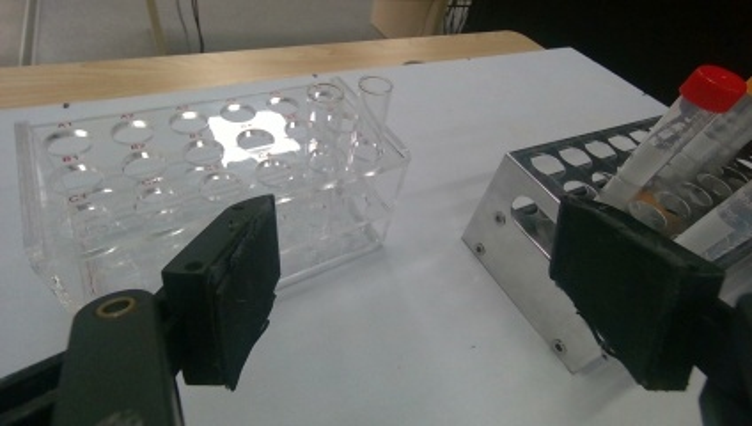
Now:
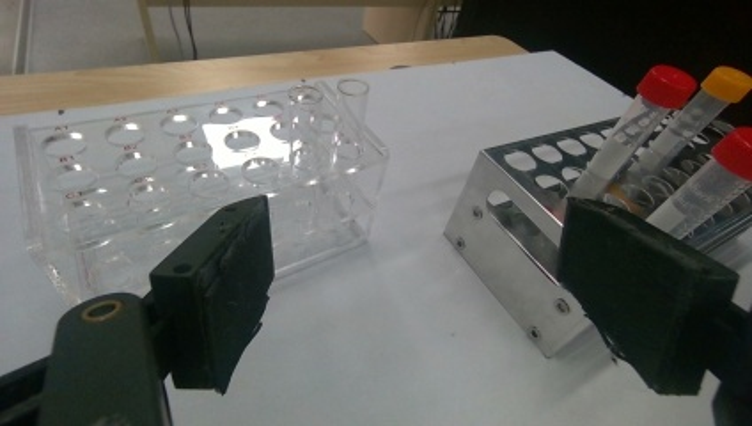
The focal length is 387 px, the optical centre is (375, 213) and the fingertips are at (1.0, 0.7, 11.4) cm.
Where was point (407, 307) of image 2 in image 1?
[424, 317]
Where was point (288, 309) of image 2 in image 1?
[300, 317]
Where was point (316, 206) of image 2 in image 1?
[331, 210]
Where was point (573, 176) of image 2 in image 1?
[601, 181]
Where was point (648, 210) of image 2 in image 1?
[686, 220]
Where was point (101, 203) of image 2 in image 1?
[107, 206]
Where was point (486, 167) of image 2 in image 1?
[512, 171]
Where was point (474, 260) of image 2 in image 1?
[494, 267]
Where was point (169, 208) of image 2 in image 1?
[178, 212]
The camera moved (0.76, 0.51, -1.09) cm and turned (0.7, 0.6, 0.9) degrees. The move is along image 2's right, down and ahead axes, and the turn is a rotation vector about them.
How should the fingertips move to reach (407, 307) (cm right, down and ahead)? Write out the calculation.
Same point in image 1: (424, 317)
Lens distortion: small
Corrected for the turn = (424, 317) rotated by (-0.7, -0.6, -0.9) degrees = (422, 321)
Parallax in x = 422 - 407 = 15 px
Pixels from centre = 422 - 375 = 47 px
Depth = (focal length × move right - pixels from centre × move ahead) / parallax = (387 × 0.76 - 47 × (-1.09)) / 15 = (294.12 - (-51.23)) / 15 = 345.35 / 15 = 23.0 cm
Right of the camera = (x - centre x) × depth / focal length = (407 - 375) × 23.0 / 387 = 1.9 cm
Down from the camera = (y - centre y) × depth / focal length = (307 - 213) × 23.0 / 387 = 5.6 cm
From the fingertips = (right, down, depth) - fingertips = (1.9, 5.6, 23.0) - (1.0, 0.7, 11.4) = (0.9, 4.9, 11.6) cm
Would closing now pinch that exact spot? no
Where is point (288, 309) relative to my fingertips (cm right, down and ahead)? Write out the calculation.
Same point in image 1: (300, 317)
Lens distortion: small
Corrected for the turn = (300, 317) rotated by (-0.7, -0.6, -0.9) degrees = (297, 324)
Parallax in y = 324 - 309 = 15 px
Pixels from centre = 324 - 213 = 111 px
Depth = (focal length × move down - pixels from centre × move ahead) / parallax = (387 × 0.51 - 111 × (-1.09)) / 15 = (197.37 - (-120.99)) / 15 = 318.36 / 15 = 21.2 cm
Right of the camera = (x - centre x) × depth / focal length = (288 - 375) × 21.2 / 387 = -4.8 cm
Down from the camera = (y - centre y) × depth / focal length = (309 - 213) × 21.2 / 387 = 5.3 cm
From the fingertips = (right, down, depth) - fingertips = (-4.8, 5.3, 21.2) - (1.0, 0.7, 11.4) = (-5.8, 4.6, 9.8) cm
Would closing now pinch that exact spot? no
